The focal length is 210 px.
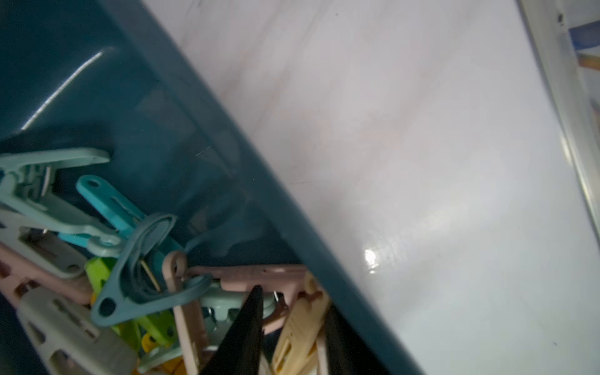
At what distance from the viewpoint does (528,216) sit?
110 millimetres

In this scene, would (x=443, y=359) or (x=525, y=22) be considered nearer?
(x=525, y=22)

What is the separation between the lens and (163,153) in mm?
99

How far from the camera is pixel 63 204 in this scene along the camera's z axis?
0.325ft

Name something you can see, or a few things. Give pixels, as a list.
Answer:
- cream pin (299, 327)

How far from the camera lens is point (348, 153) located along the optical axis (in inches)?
4.11

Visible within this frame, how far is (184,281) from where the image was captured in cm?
9.4

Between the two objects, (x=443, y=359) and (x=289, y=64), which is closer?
(x=289, y=64)

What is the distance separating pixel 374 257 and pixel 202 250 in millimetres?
91

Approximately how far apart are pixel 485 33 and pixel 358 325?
0.128m

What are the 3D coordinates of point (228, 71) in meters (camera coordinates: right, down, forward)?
(-0.030, -0.047, 0.098)

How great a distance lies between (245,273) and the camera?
0.323ft

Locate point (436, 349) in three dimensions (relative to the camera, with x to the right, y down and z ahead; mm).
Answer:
(84, 93, 123)

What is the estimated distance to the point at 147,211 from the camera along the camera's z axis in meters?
0.106

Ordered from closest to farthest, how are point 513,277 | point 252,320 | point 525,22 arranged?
point 252,320, point 525,22, point 513,277

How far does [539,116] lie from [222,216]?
161 mm

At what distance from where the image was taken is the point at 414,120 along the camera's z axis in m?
0.102

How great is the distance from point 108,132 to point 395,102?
0.137m
